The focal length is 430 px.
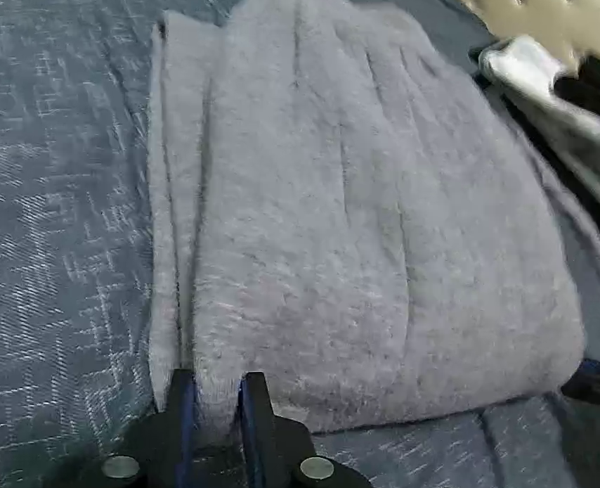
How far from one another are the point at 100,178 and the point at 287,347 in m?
0.11

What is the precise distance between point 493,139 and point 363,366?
0.529 feet

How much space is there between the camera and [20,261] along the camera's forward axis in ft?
0.45

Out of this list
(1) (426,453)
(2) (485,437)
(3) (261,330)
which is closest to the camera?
(3) (261,330)

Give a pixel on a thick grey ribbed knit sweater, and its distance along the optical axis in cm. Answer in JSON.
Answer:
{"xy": [354, 209], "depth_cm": 16.3}

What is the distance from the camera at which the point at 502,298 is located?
0.556ft

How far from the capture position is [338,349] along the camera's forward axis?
13.5cm

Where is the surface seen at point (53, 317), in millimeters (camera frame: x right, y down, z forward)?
(-85, 25, 134)

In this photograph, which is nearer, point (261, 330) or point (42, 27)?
point (261, 330)

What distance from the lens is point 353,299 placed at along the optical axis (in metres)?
0.14

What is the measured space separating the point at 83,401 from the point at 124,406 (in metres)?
0.01

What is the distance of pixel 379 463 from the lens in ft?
0.53

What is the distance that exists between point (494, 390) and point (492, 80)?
0.53 m

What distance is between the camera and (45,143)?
6.68 inches

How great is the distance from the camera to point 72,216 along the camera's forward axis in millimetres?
159

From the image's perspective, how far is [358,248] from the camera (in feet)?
0.50

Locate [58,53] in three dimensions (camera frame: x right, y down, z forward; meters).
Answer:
(-0.133, -0.114, 0.207)
